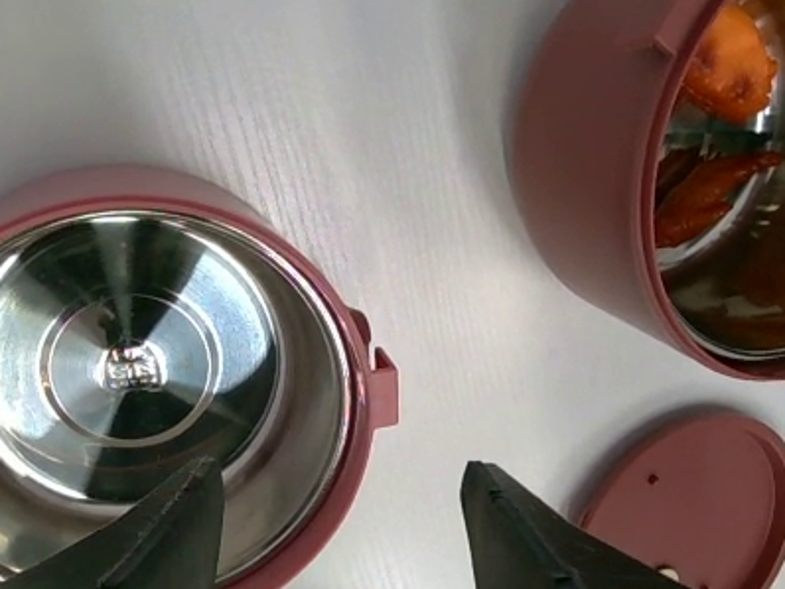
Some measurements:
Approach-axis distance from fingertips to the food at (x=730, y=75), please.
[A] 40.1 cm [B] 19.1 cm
B
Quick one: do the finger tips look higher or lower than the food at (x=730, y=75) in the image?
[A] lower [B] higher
A
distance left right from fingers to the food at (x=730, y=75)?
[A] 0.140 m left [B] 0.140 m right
B
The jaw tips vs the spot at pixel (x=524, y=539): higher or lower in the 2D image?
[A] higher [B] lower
A
